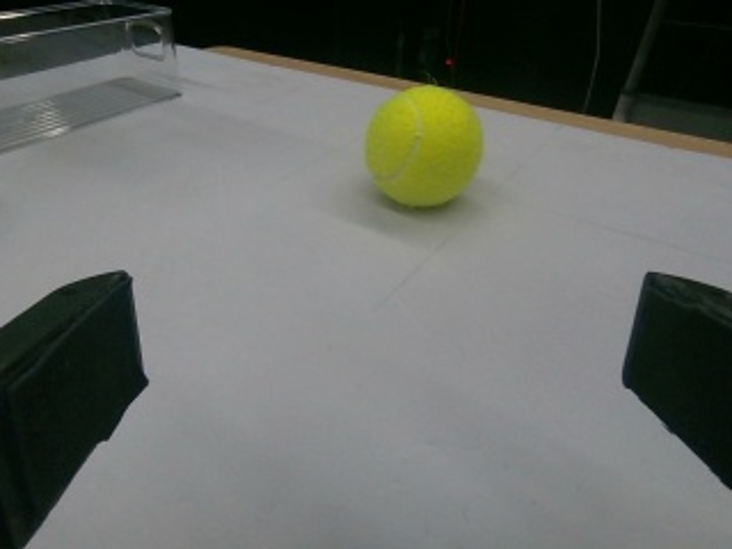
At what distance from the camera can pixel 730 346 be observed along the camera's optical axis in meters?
0.075

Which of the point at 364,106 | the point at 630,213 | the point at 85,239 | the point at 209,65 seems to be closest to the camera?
the point at 85,239

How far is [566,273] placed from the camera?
0.814 ft

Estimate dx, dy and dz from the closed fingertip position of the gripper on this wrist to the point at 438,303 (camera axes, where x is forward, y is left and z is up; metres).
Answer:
(0.114, -0.029, -0.006)

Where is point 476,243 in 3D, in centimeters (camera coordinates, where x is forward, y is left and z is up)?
(26.6, -5.8, 1.6)

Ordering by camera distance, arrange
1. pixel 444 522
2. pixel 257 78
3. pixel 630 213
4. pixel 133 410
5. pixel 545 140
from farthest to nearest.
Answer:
pixel 257 78, pixel 545 140, pixel 630 213, pixel 133 410, pixel 444 522

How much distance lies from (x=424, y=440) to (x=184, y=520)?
0.079 metres

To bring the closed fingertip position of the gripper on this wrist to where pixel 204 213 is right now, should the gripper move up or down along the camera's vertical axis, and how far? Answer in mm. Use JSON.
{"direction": "up", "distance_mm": 41}

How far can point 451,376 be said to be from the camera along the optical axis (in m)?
0.192

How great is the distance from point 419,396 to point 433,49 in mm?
1864

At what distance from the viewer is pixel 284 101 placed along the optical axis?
1.466 ft

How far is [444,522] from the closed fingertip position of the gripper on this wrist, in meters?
0.077

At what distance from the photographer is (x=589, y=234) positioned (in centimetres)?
27.7

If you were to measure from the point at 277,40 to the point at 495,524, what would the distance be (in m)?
1.434

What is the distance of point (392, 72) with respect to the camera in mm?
1573

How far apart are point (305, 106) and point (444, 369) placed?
1.037ft

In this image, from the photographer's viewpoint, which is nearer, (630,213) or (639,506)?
(639,506)

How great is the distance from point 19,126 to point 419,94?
0.968 feet

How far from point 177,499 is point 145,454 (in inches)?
0.85

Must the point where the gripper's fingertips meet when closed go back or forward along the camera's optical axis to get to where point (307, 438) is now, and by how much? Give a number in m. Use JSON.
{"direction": "forward", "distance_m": 0.054}

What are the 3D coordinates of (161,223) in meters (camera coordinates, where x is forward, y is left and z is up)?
(0.274, 0.115, 0.029)

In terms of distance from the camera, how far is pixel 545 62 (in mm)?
1528

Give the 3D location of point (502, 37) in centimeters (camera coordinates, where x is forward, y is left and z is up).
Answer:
(161.2, -43.4, 76.0)

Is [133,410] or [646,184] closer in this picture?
[133,410]

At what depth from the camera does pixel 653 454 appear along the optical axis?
0.168m

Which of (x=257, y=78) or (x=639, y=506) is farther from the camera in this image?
(x=257, y=78)

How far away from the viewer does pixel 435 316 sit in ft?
0.717
